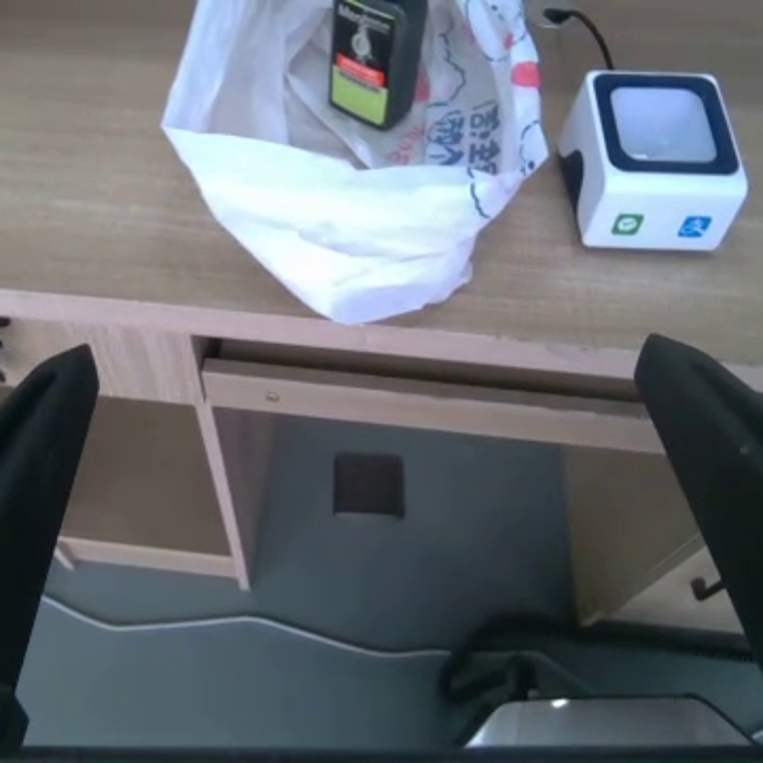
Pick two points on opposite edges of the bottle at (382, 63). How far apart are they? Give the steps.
Physical size: about 6.2 cm
Edge pixels: (333, 61), (418, 65)
Size in pixels = sqrt((418 - 333)^2 + (65 - 61)^2) = 85 px
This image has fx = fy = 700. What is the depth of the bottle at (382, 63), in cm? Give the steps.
Distance = focal length * physical size / size in pixels = 700 * 6.2 / 85 = 51.1 cm
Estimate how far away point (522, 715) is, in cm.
81.0
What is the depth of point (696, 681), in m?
0.979
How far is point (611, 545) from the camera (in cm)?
92.5
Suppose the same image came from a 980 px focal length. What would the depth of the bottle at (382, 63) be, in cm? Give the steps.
Distance = focal length * physical size / size in pixels = 980 * 6.2 / 85 = 71.5 cm
